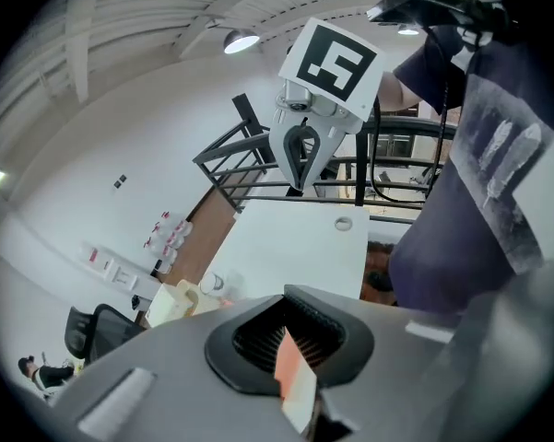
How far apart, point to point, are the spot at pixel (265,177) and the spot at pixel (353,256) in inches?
84.1

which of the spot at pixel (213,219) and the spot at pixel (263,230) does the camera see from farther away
spot at pixel (213,219)

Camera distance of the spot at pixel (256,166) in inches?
44.2

